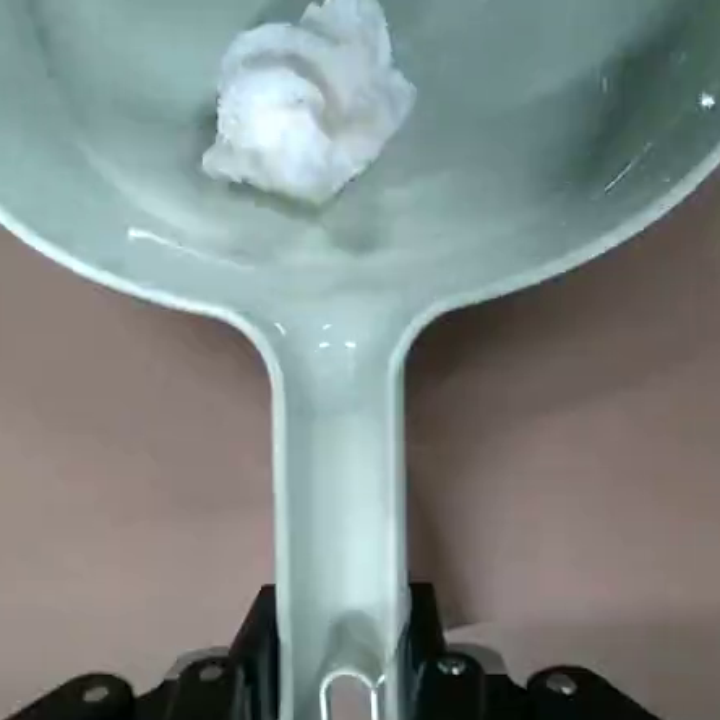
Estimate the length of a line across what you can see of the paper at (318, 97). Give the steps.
Actual span ≈ 5.9 cm
Edges: (219, 78), (407, 115)
Span in pixels = sqrt((407 - 219)^2 + (115 - 78)^2) = 192 px
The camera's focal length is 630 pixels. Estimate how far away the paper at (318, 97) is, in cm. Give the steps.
Distance = focal length * actual span / span in pixels = 630 * 5.9 / 192 = 19.4 cm
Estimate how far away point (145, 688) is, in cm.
22.6
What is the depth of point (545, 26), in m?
0.187
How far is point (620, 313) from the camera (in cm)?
19.6
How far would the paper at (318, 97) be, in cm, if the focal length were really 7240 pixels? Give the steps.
Distance = focal length * actual span / span in pixels = 7240 * 5.9 / 192 = 222.5 cm
